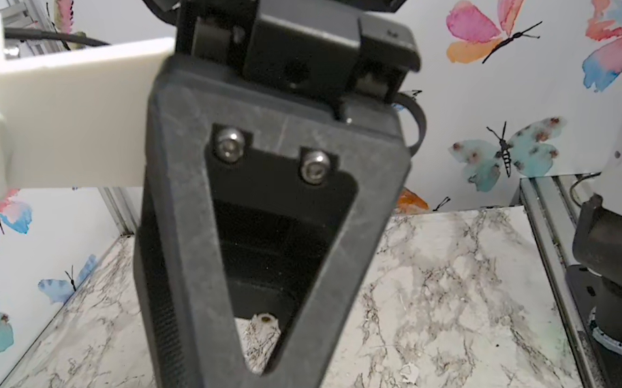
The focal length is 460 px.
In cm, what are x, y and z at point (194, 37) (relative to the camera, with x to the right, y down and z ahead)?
(-2.7, -3.3, 10.4)

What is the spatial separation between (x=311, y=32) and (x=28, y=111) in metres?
0.071

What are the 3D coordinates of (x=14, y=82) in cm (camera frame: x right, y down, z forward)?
(-7.0, -2.4, 10.2)

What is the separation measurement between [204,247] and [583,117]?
2.426 ft

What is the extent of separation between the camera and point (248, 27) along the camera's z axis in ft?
0.345

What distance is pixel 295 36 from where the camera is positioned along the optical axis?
0.101 meters

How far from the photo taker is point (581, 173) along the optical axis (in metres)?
0.740

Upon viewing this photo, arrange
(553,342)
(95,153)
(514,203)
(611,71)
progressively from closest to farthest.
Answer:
(95,153), (553,342), (611,71), (514,203)

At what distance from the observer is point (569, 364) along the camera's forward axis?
471 millimetres

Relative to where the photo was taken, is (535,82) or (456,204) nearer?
(535,82)

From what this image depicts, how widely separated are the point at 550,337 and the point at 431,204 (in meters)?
0.334

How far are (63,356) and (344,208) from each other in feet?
2.140

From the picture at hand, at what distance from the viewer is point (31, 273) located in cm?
68.9

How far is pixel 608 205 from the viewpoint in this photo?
418 mm

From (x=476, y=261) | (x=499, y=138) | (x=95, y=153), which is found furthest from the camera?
(x=499, y=138)

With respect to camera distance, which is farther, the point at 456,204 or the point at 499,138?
the point at 456,204

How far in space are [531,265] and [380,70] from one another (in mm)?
554

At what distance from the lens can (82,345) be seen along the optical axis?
0.615 m

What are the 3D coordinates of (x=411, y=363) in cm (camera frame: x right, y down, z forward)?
(10.7, 17.5, 50.2)

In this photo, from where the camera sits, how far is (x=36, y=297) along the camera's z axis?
2.270 ft

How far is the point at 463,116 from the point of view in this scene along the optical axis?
72.7 centimetres

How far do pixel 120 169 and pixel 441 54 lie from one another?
2.071ft

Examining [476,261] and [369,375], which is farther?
[476,261]
